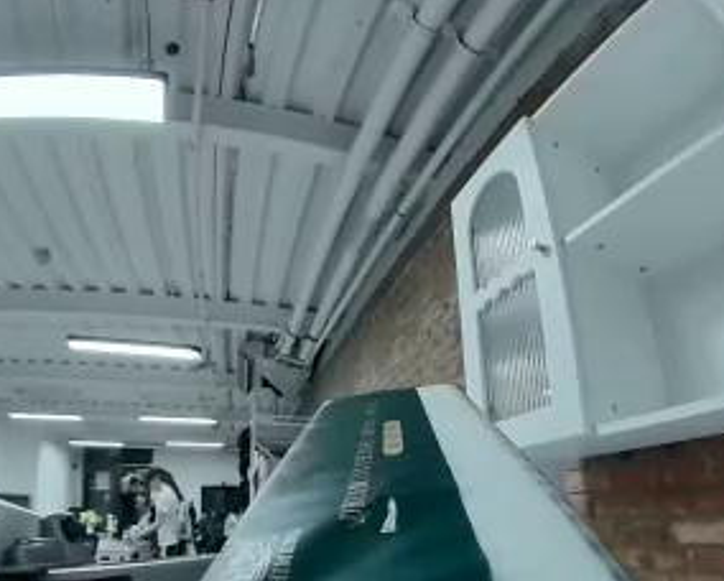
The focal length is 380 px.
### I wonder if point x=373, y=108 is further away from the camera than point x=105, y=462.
no

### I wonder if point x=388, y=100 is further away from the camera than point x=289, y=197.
no

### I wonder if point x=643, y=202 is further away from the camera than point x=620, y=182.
no

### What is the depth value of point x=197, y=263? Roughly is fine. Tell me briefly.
Roughly 3.0 meters from the viewpoint.

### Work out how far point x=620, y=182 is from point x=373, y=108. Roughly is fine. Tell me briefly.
Approximately 1.0 meters.

